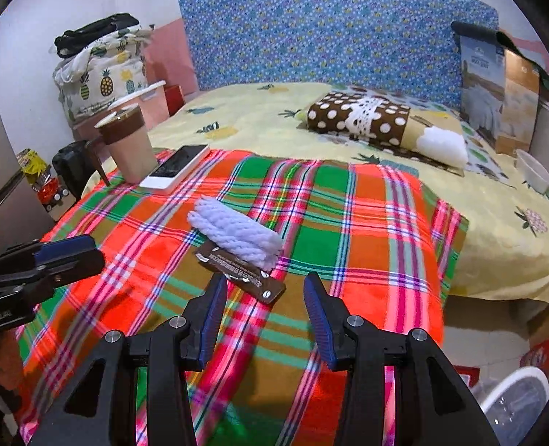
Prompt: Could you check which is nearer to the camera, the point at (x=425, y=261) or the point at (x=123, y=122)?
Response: The point at (x=425, y=261).

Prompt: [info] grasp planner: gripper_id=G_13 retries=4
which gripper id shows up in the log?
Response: the gripper id in the log is G_13.

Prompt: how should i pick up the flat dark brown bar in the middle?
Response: grip it lightly by its long sides and keep it level so it doesn't bend or snap.

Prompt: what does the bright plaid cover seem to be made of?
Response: soft woven fabric

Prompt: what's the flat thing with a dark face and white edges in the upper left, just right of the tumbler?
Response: it looks like a phone lying face up.

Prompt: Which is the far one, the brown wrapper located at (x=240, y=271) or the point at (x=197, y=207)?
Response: The point at (x=197, y=207).

